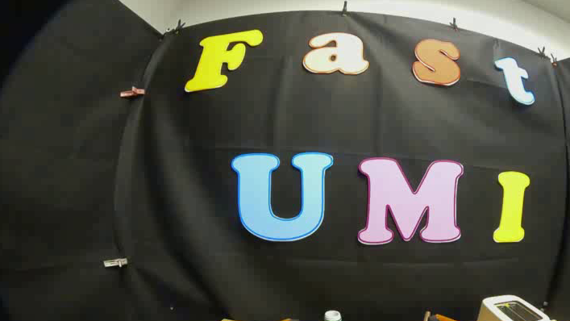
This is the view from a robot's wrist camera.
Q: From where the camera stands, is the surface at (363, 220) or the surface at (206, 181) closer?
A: the surface at (363, 220)
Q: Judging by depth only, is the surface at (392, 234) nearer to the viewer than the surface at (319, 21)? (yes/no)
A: yes
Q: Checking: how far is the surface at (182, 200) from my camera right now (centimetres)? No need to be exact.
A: 90 centimetres
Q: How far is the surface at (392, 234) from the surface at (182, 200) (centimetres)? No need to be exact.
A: 75 centimetres
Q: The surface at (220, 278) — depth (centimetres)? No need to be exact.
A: 81 centimetres
